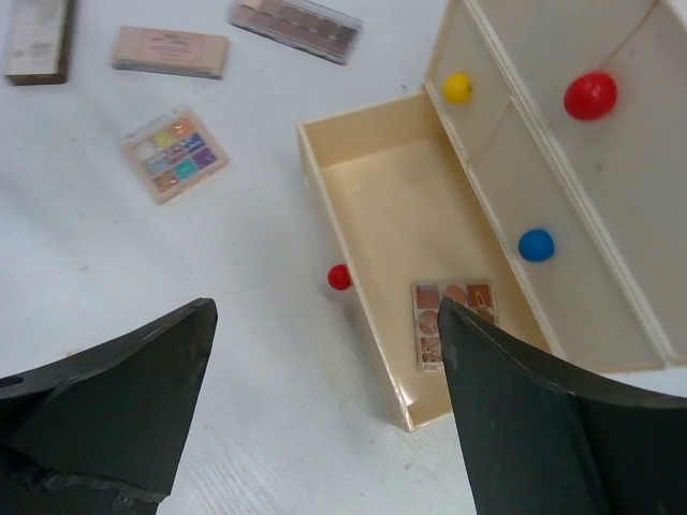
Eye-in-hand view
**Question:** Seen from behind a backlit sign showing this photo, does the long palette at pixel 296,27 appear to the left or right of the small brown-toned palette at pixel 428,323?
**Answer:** right

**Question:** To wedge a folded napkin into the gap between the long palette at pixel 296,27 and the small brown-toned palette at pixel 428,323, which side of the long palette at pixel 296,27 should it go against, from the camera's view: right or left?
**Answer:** right

